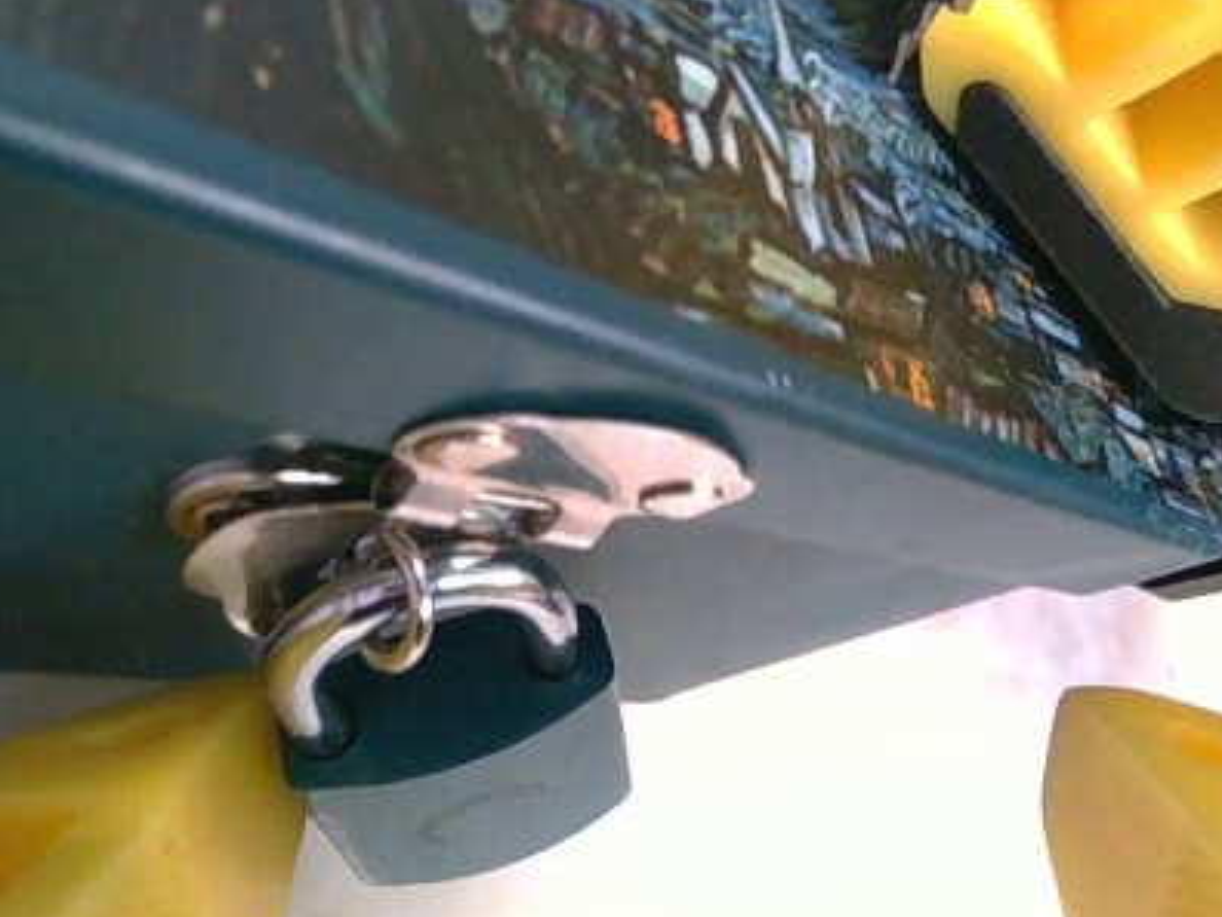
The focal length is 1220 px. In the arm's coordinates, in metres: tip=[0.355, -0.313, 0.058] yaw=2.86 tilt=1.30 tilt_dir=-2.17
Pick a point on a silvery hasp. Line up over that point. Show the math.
Silvery hasp: pixel (535, 470)
Where the gripper would land: (633, 754)
Error right in the image ≈ -0.034 m
Error up in the image ≈ 0.000 m
Image right, in the arm's axes = (cos(yaw), sin(yaw)) = (cos(2.86), sin(2.86)) = (-0.961, 0.278)
Image up, in the arm's axes = (-sin(yaw), cos(yaw)) = (-0.278, -0.961)
Move = error right · image right + error up · image up = -0.034 · (-0.961, 0.278) + 0.000 · (-0.278, -0.961) = (0.033, -0.009) m
New position = tip + move = (0.355, -0.313) + (0.033, -0.009) = (0.388, -0.322) m
Length of the move = √(0.033² + (-0.009)²) = 0.034 m
Already lined up (within 0.02 m)? 0.034 ≥ 0.02, so no
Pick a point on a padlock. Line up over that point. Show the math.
Padlock: pixel (461, 754)
Where the gripper would land: (633, 754)
Error right in the image ≈ -0.018 m
Error up in the image ≈ -0.005 m
Image right, in the arm's axes = (cos(yaw), sin(yaw)) = (cos(2.86), sin(2.86)) = (-0.961, 0.278)
Image up, in the arm's axes = (-sin(yaw), cos(yaw)) = (-0.278, -0.961)
Move = error right · image right + error up · image up = -0.018 · (-0.961, 0.278) + (-0.005) · (-0.278, -0.961) = (0.019, 0.000) m
New position = tip + move = (0.355, -0.313) + (0.019, 0.000) = (0.374, -0.313) m
Length of the move = √(0.019² + 0.000²) = 0.019 m
Already lined up (within 0.02 m)? 0.019 < 0.02, so yes
